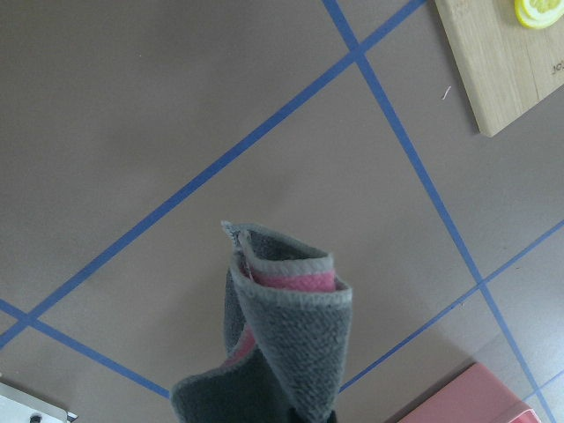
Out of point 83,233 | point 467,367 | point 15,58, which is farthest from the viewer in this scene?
point 467,367

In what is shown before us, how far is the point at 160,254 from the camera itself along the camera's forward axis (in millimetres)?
397

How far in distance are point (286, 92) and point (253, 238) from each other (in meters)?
0.23

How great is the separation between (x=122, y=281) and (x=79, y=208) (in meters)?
0.09

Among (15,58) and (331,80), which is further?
(331,80)

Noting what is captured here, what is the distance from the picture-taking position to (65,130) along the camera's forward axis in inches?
12.57

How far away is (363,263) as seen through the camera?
19.20 inches

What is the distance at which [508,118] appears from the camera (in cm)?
43.1

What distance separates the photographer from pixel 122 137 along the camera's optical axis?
33.5 centimetres

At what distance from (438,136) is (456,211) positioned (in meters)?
0.11

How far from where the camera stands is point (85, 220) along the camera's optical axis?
358mm

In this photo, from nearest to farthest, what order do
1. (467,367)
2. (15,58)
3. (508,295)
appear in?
(15,58) → (508,295) → (467,367)

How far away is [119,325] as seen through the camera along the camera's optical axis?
42.1 cm

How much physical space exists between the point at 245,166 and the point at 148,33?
0.14 metres

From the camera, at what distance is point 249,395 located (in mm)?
155

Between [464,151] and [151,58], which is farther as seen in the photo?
[464,151]

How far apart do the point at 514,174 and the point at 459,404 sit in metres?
0.38

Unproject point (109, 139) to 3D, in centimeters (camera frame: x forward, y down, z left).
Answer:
(33.3, -6.0, 14.0)

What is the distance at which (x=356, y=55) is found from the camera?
363mm

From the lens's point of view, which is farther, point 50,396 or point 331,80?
point 50,396

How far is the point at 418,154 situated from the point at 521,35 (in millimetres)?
143

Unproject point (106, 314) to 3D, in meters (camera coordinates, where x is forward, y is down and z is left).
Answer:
(0.410, 0.100, 0.176)

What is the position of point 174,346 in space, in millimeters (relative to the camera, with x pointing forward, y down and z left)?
(457, 148, 121)
